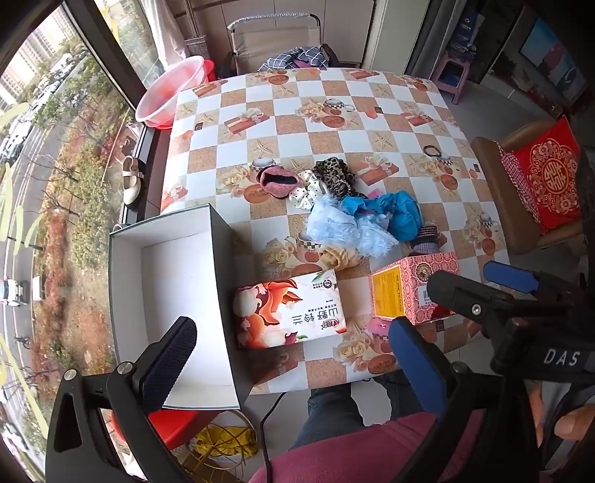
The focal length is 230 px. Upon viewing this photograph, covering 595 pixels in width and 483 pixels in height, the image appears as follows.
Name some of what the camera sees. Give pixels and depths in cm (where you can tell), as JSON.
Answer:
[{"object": "pink basin", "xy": [171, 93], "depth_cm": 82.5}, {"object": "black hair tie", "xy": [433, 151]}, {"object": "pink patterned carton", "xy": [417, 286], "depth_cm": 22.1}, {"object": "open white box", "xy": [167, 282], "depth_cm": 37.5}, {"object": "white dotted scrunchie", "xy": [307, 190], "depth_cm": 38.4}, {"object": "leopard-print scrunchie", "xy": [335, 175], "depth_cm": 37.1}]

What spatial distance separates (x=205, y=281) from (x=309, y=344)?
0.205 metres

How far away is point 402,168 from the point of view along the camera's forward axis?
16.48 inches

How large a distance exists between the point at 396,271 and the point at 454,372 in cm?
21.0

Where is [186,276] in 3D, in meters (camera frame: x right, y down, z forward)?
(-0.187, 0.040, 0.377)

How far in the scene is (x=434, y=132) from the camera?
17.33 inches

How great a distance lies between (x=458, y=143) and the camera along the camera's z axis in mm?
434

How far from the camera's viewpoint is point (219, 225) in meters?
0.334

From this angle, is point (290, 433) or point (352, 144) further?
point (290, 433)

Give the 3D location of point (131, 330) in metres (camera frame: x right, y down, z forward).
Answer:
(-0.279, 0.133, 0.309)

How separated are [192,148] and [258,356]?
44.6 cm

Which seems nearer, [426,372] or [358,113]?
[426,372]

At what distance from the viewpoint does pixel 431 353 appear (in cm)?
7.4

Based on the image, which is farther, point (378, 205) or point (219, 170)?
point (219, 170)

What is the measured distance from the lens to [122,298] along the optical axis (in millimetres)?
307

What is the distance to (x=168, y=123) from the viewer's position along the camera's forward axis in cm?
74.9

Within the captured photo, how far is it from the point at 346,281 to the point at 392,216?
0.131 meters

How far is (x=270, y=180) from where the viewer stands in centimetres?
36.1
